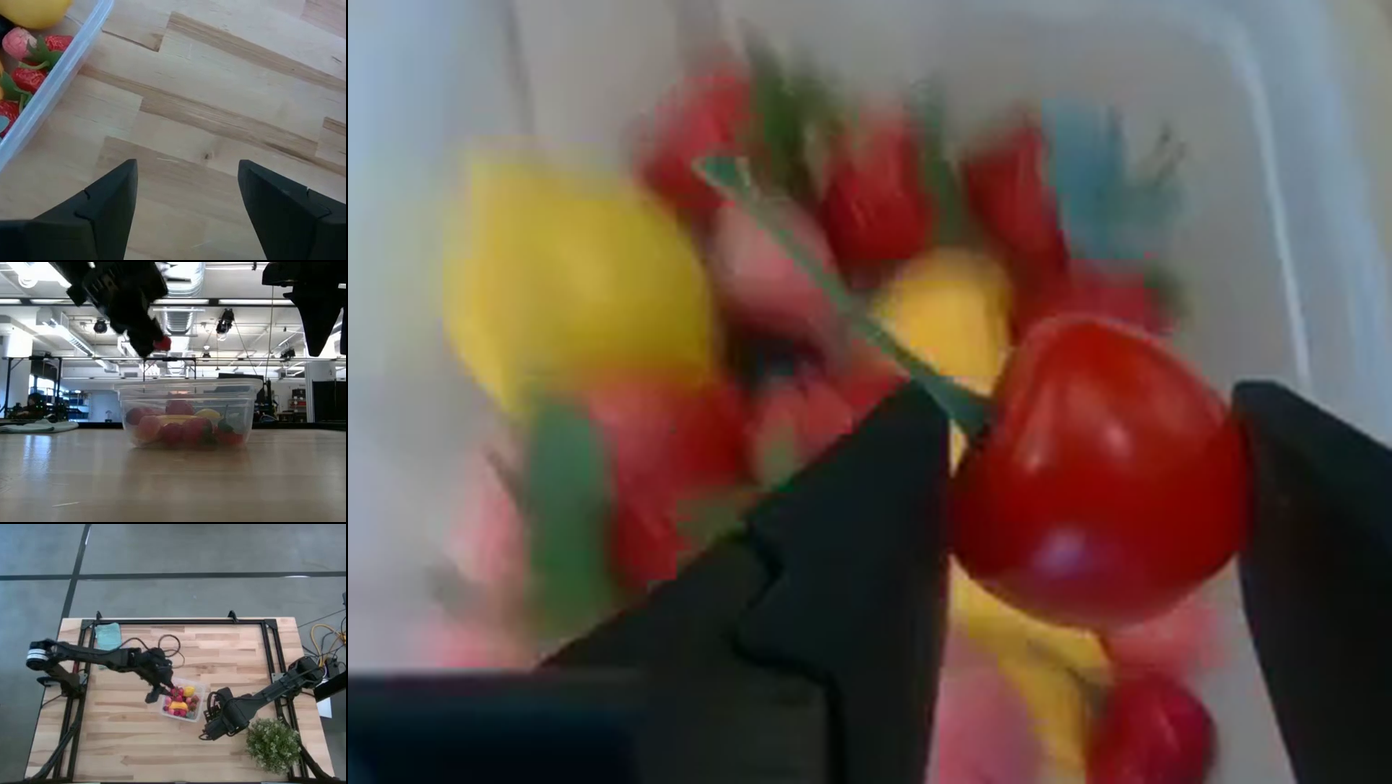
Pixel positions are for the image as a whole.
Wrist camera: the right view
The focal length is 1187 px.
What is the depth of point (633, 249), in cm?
21.4
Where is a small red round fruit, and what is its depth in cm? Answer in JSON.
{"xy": [1098, 464], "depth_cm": 9.6}
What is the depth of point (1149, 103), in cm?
30.4
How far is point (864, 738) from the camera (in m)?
0.069
